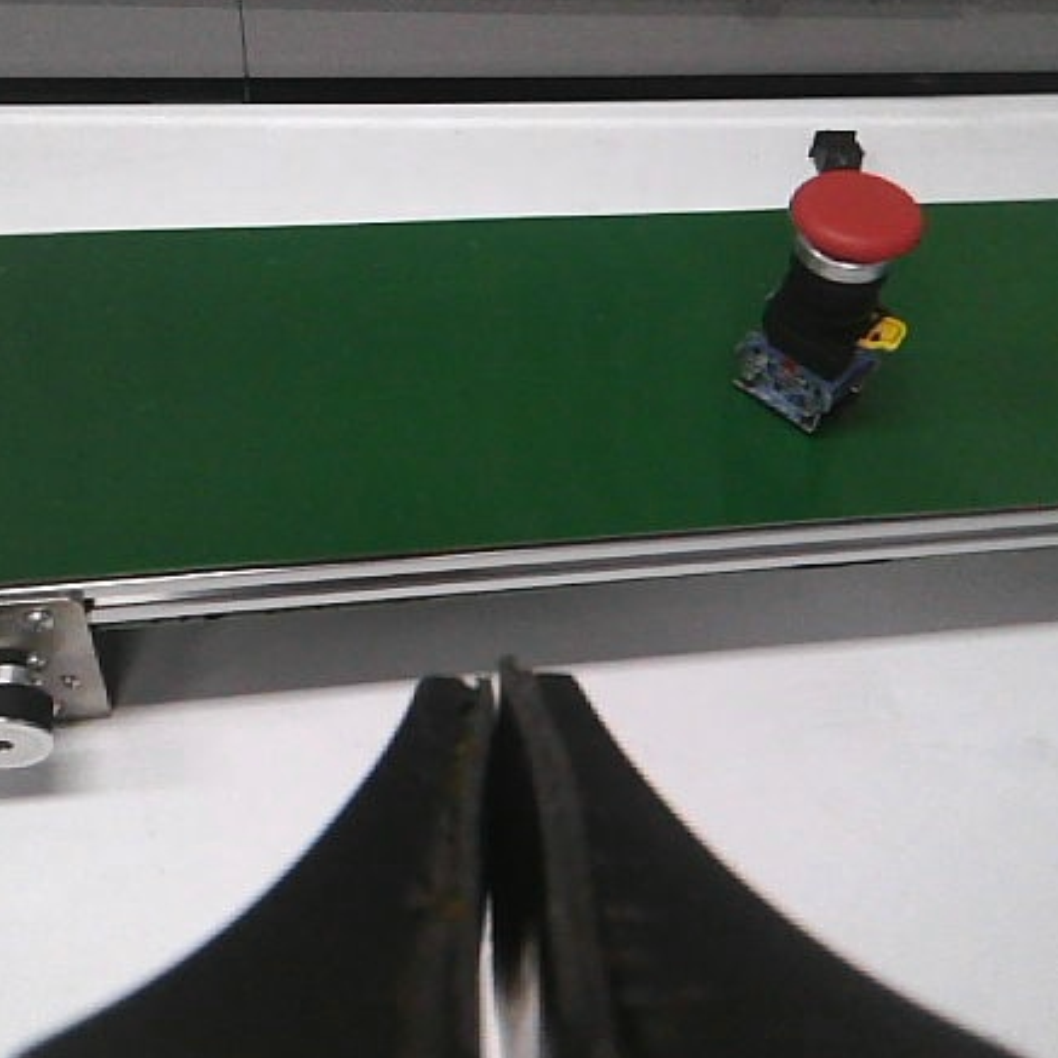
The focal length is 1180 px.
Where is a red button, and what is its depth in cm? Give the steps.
Location: (858, 219)
Edges: (792, 216), (921, 216)
Size in pixels = 921 - 792 = 129 px
True size ≈ 3.5 cm
Distance = focal length * true size / size in pixels = 1180 * 3.5 / 129 = 32.0 cm
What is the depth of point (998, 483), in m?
0.377
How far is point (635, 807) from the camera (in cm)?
9.1
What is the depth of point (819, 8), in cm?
59.2
